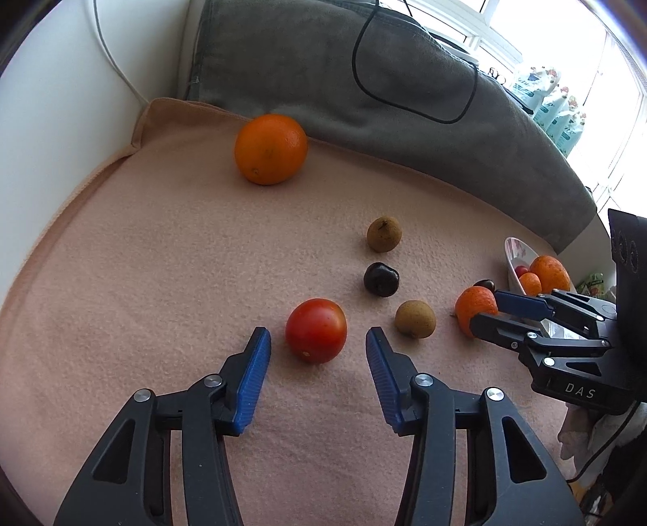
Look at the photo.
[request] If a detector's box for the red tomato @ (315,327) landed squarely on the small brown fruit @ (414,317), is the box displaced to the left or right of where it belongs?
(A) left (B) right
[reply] B
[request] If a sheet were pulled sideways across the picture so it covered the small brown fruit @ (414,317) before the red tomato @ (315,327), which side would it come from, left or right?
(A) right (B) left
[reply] A
